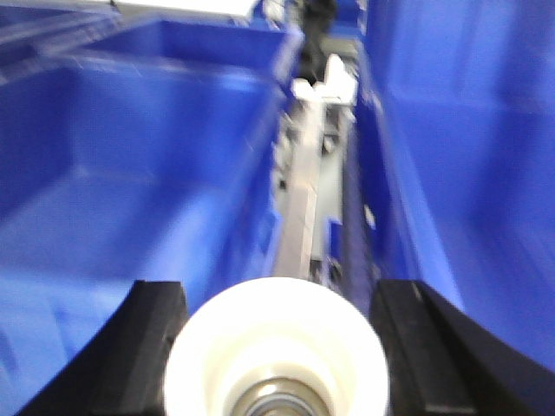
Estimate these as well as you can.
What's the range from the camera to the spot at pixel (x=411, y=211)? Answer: 0.315 m.
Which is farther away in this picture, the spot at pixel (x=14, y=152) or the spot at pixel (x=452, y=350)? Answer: The spot at pixel (x=14, y=152).
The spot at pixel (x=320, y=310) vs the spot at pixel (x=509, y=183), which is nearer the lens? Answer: The spot at pixel (x=320, y=310).
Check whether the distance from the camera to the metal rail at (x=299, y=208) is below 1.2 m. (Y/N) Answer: Y.
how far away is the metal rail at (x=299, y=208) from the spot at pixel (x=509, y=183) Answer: 0.280 m.
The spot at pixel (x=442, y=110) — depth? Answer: 0.543 m.
